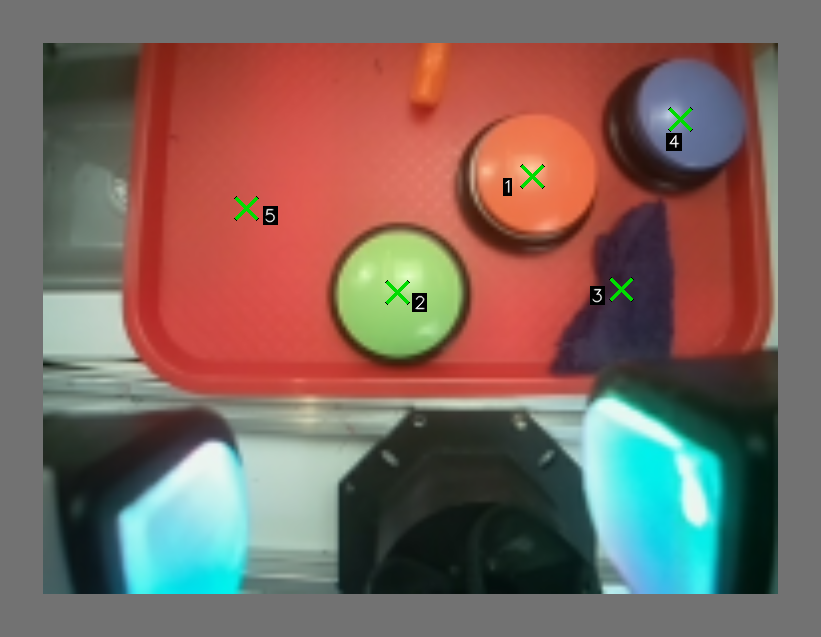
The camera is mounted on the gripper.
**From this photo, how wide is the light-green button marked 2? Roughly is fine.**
About 8 centimeters.

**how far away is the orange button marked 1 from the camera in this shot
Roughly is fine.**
Maybe 26 centimeters.

